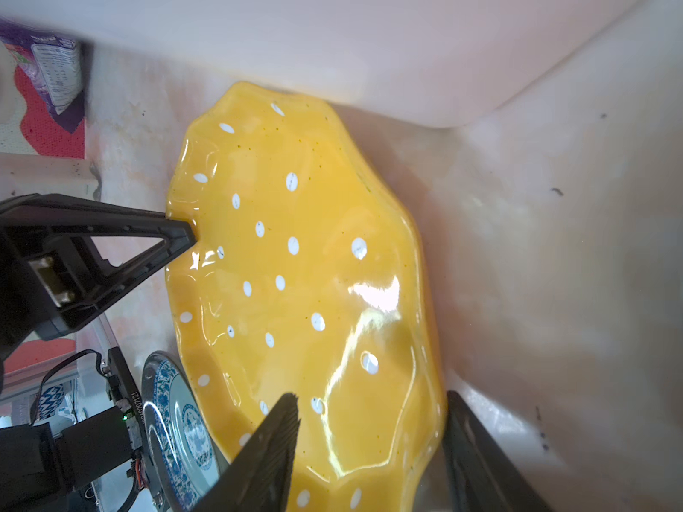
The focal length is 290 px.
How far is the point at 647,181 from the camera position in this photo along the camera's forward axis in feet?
0.213

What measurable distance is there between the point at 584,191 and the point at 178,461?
14.45 inches

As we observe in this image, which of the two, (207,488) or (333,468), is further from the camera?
(207,488)

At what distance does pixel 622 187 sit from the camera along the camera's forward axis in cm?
6.8

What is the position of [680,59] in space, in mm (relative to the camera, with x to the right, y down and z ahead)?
(78, -42, 58)

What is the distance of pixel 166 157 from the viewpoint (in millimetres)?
236

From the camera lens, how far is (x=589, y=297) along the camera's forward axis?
0.076m

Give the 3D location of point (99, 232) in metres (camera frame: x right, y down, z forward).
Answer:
(-0.124, -0.012, 0.158)

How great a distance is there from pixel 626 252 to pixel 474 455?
6.3cm

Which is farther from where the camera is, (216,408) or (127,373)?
(127,373)

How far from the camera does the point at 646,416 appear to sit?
0.234 ft

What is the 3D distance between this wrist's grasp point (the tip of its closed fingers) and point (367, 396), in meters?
0.023

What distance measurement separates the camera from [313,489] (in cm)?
14.2

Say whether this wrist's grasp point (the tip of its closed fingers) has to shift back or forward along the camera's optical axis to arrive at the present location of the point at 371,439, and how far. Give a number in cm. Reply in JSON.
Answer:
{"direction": "forward", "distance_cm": 2.3}

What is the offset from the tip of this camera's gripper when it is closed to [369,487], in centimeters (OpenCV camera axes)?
(0.3, 4.0, 2.3)

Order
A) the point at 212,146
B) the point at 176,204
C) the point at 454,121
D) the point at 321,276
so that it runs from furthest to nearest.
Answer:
the point at 176,204 > the point at 212,146 > the point at 321,276 > the point at 454,121

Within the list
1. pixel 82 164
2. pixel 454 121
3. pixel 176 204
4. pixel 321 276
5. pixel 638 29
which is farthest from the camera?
pixel 82 164

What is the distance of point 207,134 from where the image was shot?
153 mm

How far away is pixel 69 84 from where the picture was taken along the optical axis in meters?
0.324

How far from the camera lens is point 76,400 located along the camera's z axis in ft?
1.483

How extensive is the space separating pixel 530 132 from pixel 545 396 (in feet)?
0.249

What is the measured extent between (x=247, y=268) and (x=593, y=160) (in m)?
0.155

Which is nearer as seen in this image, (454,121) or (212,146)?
(454,121)

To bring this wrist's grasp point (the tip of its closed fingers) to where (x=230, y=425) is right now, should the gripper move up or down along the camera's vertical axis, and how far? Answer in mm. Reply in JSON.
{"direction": "down", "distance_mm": 50}

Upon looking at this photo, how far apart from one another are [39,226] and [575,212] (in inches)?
8.33

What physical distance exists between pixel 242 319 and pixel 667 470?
0.592 ft

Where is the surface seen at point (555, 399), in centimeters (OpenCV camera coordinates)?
(6.7, 4.2, 8.5)
